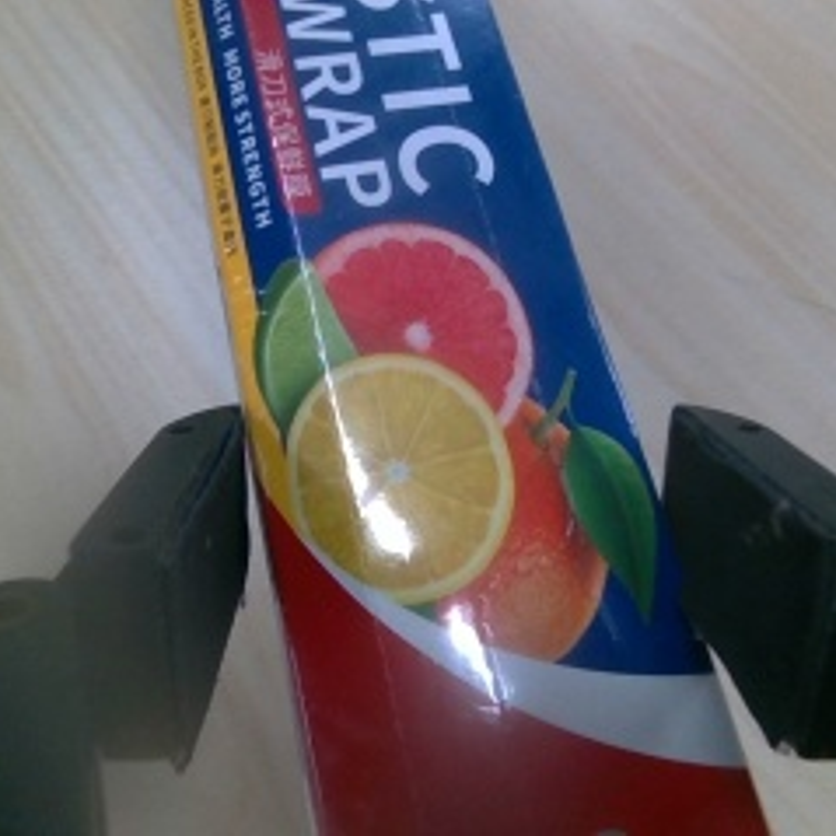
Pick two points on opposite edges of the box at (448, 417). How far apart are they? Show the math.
True span ≈ 3.9 cm
Opposite edges: (254, 452), (615, 388)
Apparent span = √((615 - 254)² + (452 - 388)²) = 367 px
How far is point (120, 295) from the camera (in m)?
0.16
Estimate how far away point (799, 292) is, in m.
0.16
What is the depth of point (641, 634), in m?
0.07
